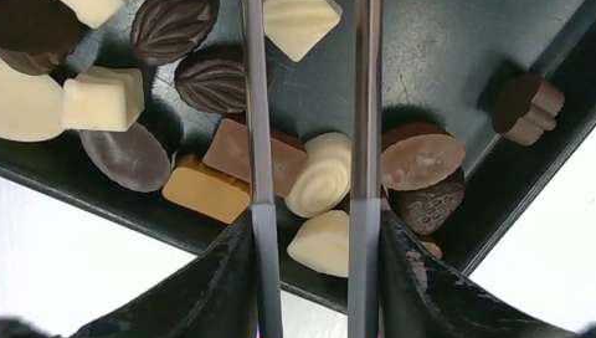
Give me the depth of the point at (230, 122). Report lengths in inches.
Looks like 7.8 inches.
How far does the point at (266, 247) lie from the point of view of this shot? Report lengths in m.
Depth: 0.125 metres.
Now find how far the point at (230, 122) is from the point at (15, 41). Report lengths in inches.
Estimated: 2.9 inches.
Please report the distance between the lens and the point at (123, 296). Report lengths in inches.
9.9 inches.
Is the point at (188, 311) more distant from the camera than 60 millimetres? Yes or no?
yes
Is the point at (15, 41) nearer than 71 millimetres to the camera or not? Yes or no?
no
